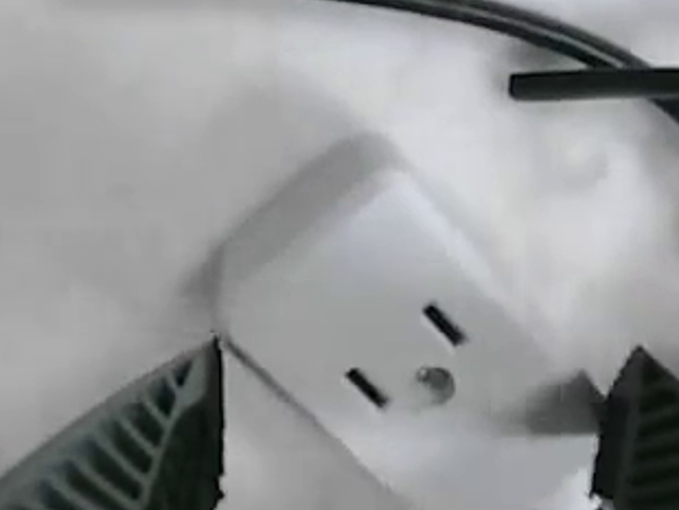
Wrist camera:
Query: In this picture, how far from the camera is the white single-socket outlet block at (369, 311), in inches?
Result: About 5 inches from the camera.
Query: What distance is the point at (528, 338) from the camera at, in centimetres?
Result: Depth: 13 centimetres.
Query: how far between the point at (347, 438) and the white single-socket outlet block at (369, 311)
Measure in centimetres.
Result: approx 2 centimetres
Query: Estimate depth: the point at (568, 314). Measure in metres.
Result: Its depth is about 0.13 metres.
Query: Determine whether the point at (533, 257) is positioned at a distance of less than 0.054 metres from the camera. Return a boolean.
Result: false
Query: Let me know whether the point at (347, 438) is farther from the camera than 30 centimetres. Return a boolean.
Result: false
